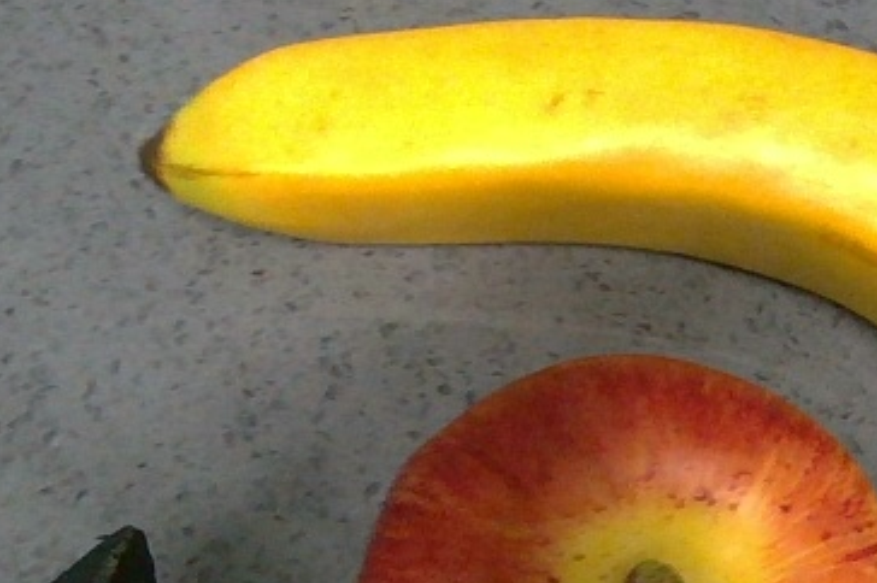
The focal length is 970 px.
Operator: Which horizontal and vertical shift centers the end effector on the long curved yellow banana, in centimetres? Format: JSON Positive means right and up.
Robot: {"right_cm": 5.2, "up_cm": 1.8}
Operator: How far must the end effector move forward until its tips are level with the long curved yellow banana, in centimetres? Format: JSON
Robot: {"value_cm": 6.5}
